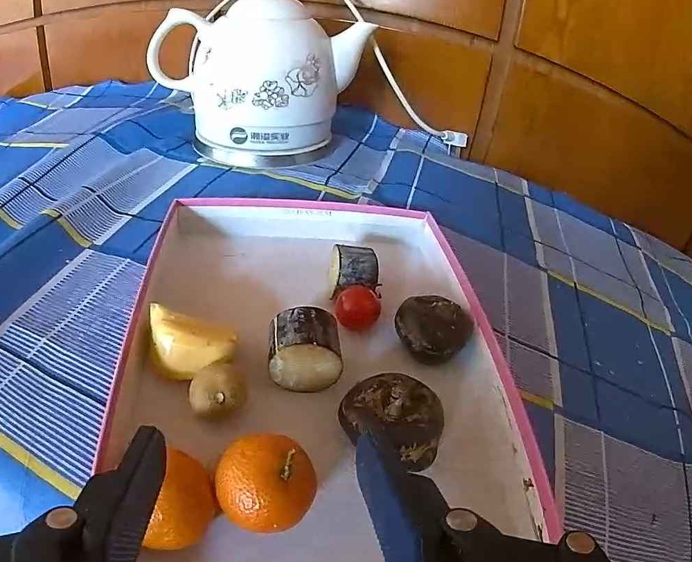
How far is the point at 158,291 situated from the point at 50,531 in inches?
7.31

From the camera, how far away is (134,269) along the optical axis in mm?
262

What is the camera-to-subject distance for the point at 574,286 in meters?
0.35

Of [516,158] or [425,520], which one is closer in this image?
[425,520]

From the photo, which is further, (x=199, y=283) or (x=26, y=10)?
(x=26, y=10)

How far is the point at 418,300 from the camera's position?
0.24 meters

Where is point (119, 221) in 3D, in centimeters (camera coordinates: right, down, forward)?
(-17.9, -5.2, 30.6)

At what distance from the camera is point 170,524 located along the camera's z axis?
0.12m

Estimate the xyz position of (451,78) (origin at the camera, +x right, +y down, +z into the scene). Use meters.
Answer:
(0.148, -0.264, 0.505)

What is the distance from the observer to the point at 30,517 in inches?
5.00

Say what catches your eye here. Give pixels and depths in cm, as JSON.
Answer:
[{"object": "pink-rimmed white tray", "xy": [312, 212], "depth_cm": 30.2}, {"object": "cherry tomato", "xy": [358, 306], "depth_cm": 23.9}, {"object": "small brown fruit", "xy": [218, 392], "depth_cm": 17.5}, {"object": "yellow fruit wedge", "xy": [190, 350], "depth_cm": 18.8}, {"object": "white electric kettle", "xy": [263, 77], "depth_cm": 35.3}]

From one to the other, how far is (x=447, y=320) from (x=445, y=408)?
4.8 cm

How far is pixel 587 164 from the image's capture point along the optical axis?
514 millimetres

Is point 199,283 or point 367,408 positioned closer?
point 367,408

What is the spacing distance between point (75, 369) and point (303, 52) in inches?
12.96

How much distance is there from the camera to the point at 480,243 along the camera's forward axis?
0.36 meters

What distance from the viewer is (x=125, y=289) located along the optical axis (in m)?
0.25

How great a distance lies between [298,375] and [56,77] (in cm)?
78.3
